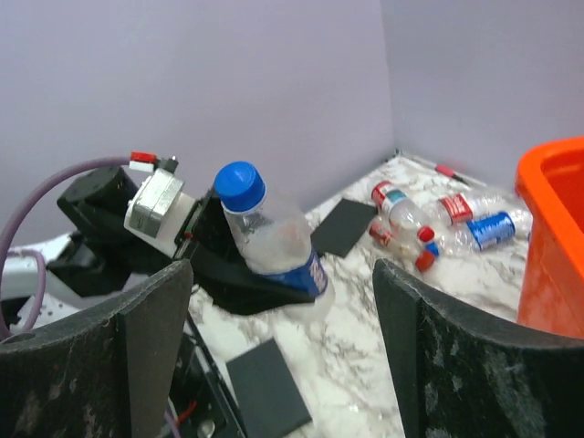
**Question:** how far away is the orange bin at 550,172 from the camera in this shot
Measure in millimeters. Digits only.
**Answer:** 328

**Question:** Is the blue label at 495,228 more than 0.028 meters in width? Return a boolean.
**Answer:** true

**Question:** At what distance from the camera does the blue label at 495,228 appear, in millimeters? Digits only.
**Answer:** 696

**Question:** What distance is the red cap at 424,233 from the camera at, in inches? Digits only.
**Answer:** 28.9

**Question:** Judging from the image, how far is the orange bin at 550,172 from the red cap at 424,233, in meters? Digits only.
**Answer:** 0.414

